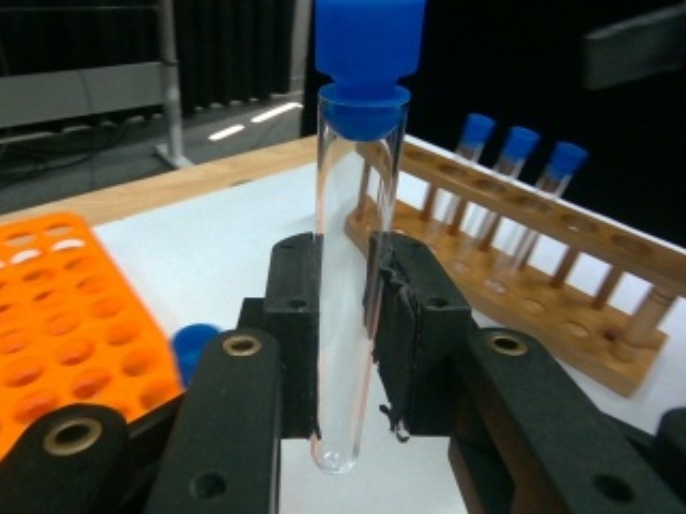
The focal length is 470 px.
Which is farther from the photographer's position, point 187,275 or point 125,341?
point 187,275

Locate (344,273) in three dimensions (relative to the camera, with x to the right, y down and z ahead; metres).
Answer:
(0.000, 0.003, 0.077)

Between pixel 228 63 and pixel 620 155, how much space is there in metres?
1.920

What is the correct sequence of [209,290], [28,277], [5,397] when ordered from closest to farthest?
[5,397] → [28,277] → [209,290]

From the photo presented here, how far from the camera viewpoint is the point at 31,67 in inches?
64.90

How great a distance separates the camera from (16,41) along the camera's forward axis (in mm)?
1569

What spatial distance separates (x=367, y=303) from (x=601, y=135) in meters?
1.011

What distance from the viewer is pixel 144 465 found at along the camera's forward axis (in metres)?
0.064

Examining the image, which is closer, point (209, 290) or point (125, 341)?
point (125, 341)

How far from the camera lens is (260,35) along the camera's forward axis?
2.352 m

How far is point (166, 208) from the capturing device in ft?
1.350

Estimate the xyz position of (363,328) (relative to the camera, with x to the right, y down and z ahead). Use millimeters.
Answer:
(3, 13, 85)

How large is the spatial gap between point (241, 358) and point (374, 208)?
0.030 m

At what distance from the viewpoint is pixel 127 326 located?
0.751 feet

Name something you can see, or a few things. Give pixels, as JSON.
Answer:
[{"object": "clear test tube", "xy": [350, 266]}, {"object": "wooden rack", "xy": [534, 245]}]

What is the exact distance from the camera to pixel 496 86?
1.074 m

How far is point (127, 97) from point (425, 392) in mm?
1825

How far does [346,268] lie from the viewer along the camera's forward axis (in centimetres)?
7.7
